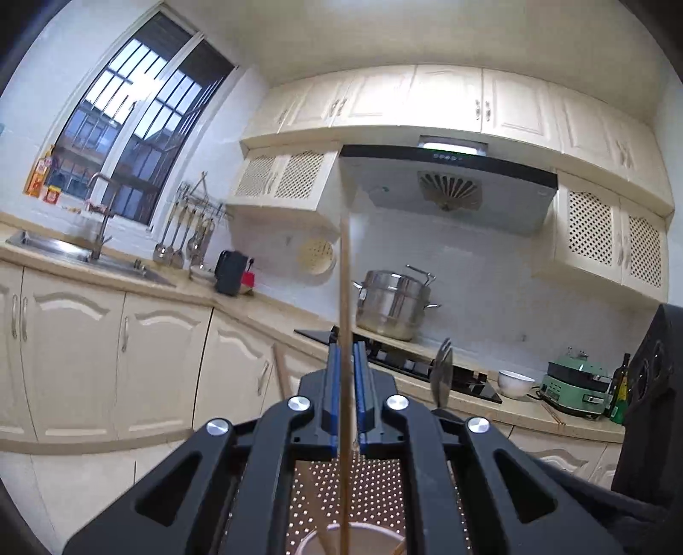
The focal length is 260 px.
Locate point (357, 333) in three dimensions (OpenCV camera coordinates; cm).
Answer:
(5.0, 16.8, 90.7)

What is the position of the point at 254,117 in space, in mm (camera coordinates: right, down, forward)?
(-607, -1136, 1438)

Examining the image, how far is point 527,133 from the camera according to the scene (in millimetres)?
711

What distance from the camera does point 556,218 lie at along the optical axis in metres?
0.74

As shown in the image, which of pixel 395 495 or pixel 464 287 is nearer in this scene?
pixel 395 495

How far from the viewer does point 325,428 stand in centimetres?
7.0

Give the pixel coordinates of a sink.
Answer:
(81, 256)

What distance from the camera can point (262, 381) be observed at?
85.4 cm

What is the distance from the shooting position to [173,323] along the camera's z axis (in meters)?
0.85

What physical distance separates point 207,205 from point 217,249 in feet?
1.00

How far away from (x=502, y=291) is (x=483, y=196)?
0.44 m

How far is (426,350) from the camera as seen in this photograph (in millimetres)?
885

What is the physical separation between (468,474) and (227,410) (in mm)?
1095

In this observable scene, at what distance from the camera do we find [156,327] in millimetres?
787

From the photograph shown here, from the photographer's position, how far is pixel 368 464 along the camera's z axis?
1.147 feet

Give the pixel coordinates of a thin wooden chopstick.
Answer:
[344, 278]

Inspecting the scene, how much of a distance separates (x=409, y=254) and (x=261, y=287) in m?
0.94

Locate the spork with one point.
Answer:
(442, 376)

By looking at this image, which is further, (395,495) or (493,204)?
(493,204)

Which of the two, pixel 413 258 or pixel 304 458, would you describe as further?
pixel 413 258
